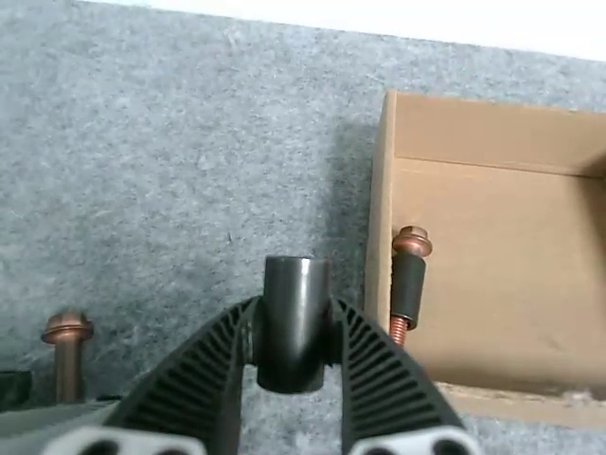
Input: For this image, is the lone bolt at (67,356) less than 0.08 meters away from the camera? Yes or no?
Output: No
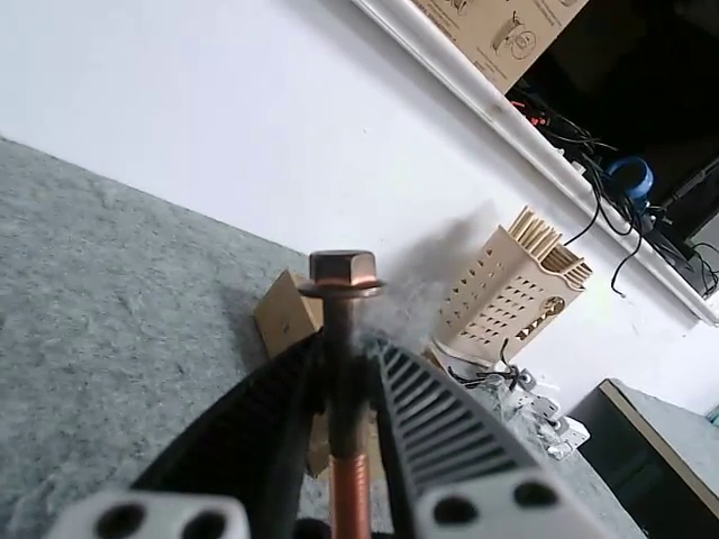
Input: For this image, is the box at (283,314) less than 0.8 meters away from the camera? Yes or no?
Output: Yes
